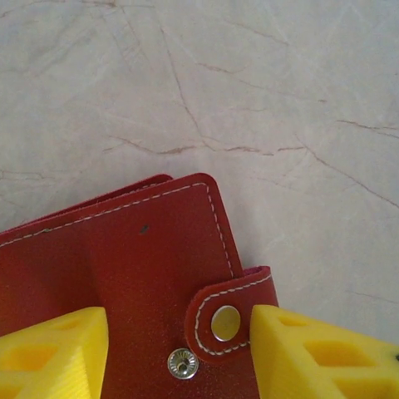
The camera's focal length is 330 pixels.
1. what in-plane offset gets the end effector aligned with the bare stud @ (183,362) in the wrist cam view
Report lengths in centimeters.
0.2 cm right and 1.2 cm down to line up with the bare stud @ (183,362).
